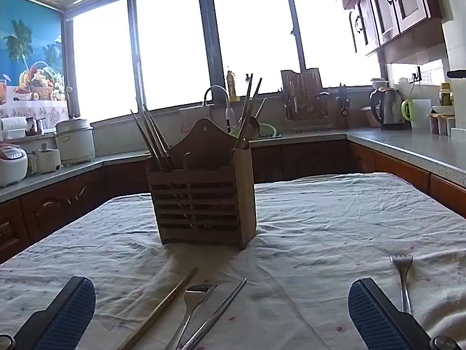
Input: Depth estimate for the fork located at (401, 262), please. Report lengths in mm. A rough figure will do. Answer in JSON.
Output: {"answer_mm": 283}
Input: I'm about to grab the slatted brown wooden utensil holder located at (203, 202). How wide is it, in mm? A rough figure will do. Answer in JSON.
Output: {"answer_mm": 158}
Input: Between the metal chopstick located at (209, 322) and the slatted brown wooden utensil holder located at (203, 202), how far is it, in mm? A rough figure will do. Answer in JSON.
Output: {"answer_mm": 200}
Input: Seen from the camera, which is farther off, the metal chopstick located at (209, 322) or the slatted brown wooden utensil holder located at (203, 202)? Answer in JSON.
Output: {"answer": "slatted brown wooden utensil holder"}
